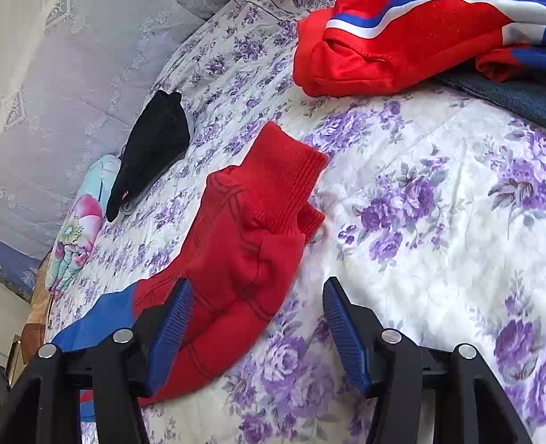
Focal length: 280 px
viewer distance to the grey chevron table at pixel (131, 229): No grey chevron table visible
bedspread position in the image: (458, 221)
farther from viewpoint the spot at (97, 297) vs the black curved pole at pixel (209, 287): Not in frame
